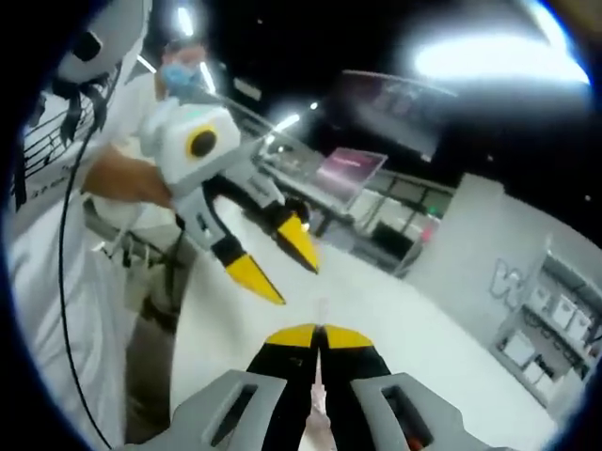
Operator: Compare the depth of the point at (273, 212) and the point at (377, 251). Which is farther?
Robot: the point at (377, 251)
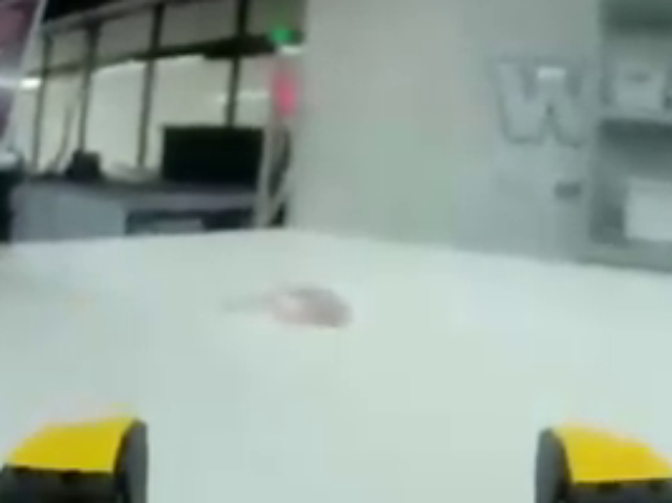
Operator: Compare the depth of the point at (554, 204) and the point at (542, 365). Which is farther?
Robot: the point at (554, 204)
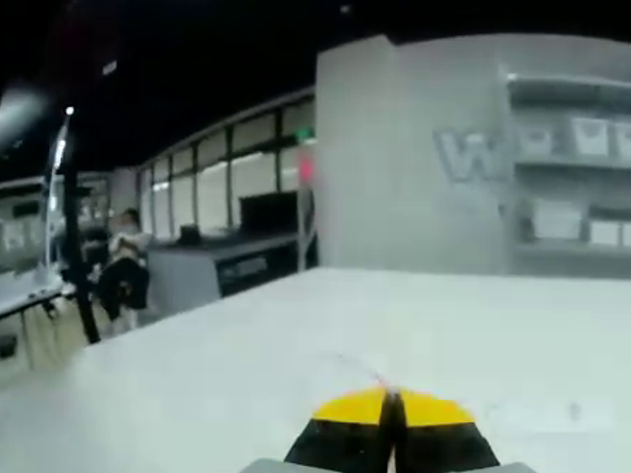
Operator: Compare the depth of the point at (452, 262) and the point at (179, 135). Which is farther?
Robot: the point at (179, 135)
